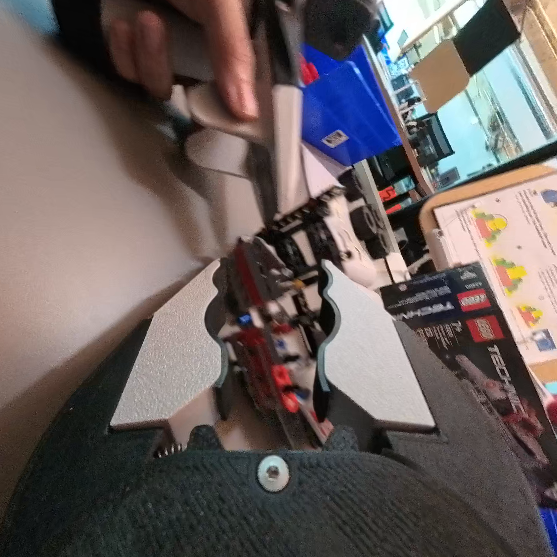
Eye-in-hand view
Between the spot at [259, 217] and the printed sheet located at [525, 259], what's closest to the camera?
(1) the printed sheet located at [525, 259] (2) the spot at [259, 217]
(2)
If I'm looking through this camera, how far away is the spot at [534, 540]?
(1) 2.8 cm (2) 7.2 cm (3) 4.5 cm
(3)
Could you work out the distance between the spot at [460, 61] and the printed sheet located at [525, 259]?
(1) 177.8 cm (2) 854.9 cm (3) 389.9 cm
(1)
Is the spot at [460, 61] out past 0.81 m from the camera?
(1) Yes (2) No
(1)
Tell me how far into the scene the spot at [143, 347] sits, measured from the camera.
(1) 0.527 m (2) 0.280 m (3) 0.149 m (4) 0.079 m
(4)
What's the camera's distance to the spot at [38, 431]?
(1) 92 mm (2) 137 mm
(1)
